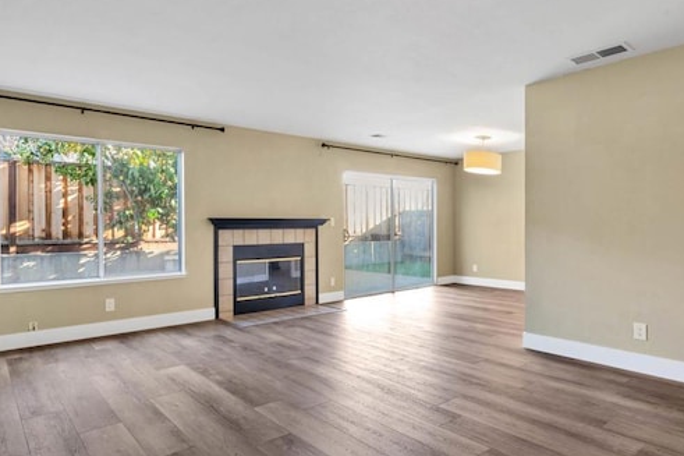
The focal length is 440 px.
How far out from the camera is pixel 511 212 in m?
8.22

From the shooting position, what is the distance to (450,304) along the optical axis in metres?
6.60

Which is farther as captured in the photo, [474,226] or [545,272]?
[474,226]

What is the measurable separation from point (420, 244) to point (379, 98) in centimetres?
446

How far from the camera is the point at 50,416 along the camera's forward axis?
2581 millimetres

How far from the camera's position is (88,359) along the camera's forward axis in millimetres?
3703

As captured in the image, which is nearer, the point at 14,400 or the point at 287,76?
the point at 14,400

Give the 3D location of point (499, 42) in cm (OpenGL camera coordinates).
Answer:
(112, 133, -327)

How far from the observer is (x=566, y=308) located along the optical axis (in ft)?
13.3

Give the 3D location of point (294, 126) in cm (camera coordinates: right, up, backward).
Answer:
(-64, 135, -580)

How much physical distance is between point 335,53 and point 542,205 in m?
2.35

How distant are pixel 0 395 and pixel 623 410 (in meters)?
4.20

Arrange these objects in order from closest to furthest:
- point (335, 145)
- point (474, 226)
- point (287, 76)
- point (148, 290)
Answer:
1. point (287, 76)
2. point (148, 290)
3. point (335, 145)
4. point (474, 226)

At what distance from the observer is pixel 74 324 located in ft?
14.1

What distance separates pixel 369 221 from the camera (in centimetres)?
765

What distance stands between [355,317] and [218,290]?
182cm

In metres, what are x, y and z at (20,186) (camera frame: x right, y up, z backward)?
(-3.19, 0.41, -4.11)

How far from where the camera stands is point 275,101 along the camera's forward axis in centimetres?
459

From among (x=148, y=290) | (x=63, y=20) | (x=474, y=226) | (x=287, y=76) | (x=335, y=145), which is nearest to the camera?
(x=63, y=20)

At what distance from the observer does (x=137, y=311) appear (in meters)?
4.76

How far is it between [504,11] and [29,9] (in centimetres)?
288

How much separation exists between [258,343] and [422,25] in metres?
3.17
